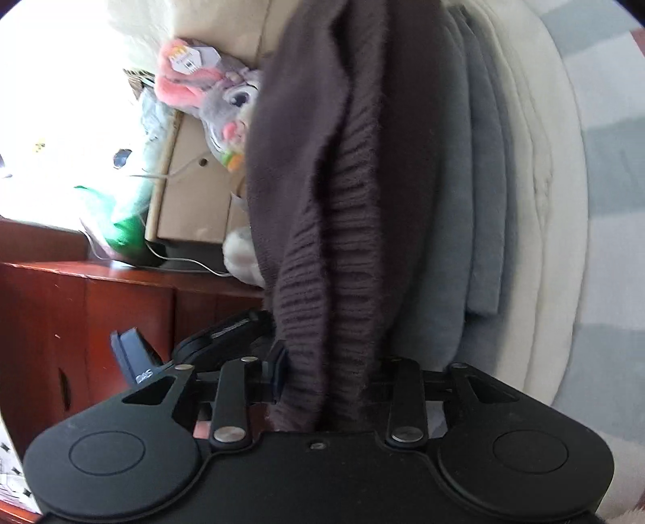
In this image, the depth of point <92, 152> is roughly 67.3 centimetres.
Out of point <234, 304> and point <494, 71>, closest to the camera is point <494, 71>.
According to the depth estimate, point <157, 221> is 53.0 centimetres from the camera.
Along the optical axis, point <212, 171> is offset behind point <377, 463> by 50.6 centimetres.
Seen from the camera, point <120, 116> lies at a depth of 68.1 centimetres.
